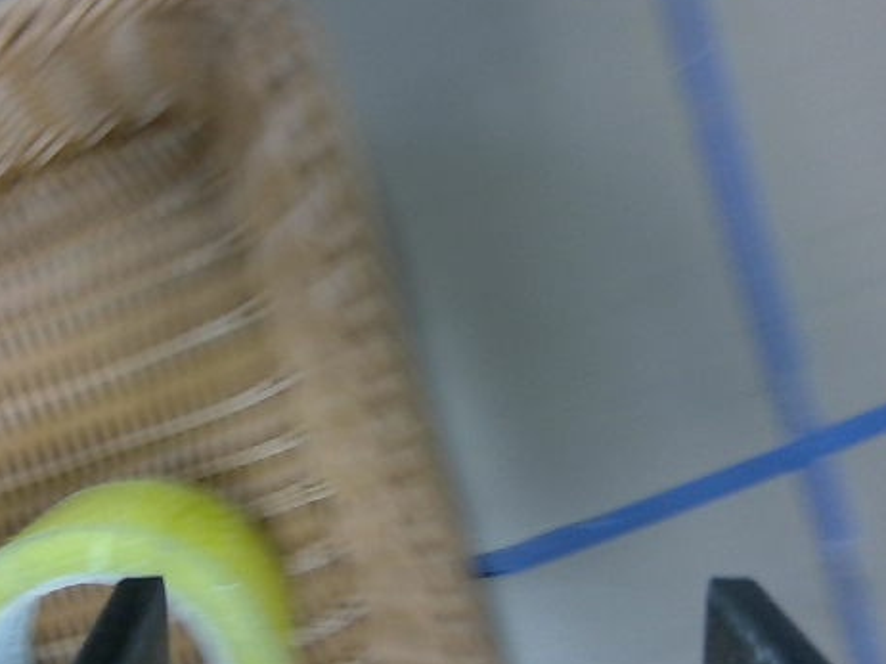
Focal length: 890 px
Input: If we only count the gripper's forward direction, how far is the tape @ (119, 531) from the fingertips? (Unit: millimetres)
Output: 110 millimeters
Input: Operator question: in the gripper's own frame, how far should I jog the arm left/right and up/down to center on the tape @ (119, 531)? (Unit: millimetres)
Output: 87 millimeters left / 32 millimeters down
